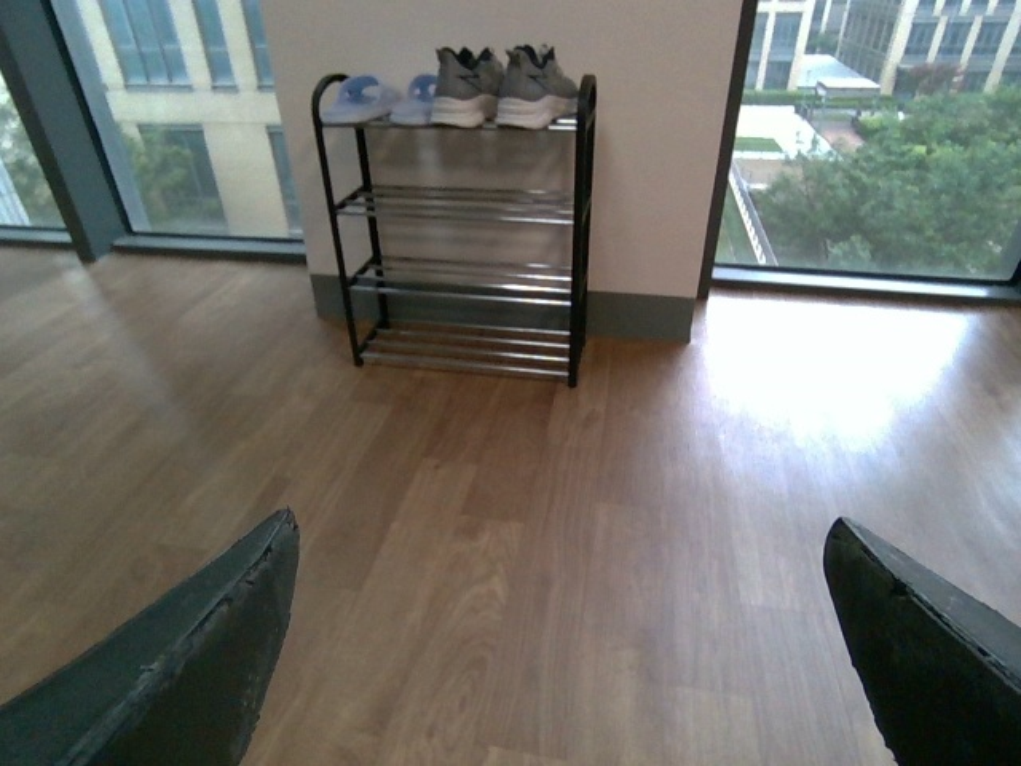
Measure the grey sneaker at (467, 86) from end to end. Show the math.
Real size ≈ 13.1 cm
Endpoints: (464, 127), (471, 52)
Size in pixels = √((471 - 464)² + (127 - 52)²) = 75 px
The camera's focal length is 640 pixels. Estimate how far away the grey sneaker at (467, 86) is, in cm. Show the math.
Depth = focal length · real size / size in pixels = 640 · 13.1 / 75 = 111.8 cm
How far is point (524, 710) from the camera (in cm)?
76.9
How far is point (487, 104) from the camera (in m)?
1.163
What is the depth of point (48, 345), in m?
1.552
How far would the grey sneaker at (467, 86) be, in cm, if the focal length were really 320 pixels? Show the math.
Depth = focal length · real size / size in pixels = 320 · 13.1 / 75 = 55.9 cm
